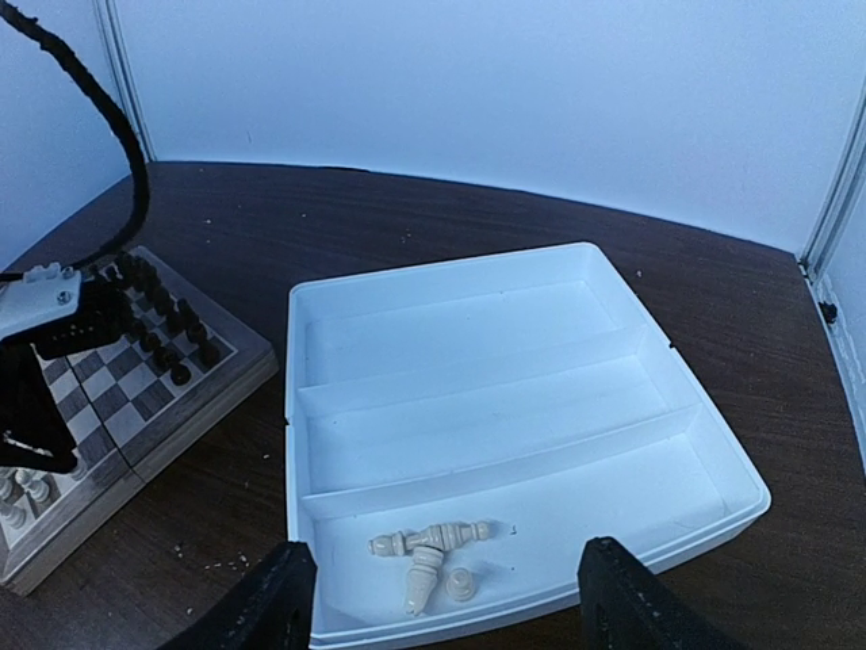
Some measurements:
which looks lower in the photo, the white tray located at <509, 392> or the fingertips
The fingertips.
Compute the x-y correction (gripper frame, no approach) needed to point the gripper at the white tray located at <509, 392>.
Right: 4.8 centimeters, down: 9.1 centimeters.
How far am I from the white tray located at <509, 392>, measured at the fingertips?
Approximately 23.9 centimeters.
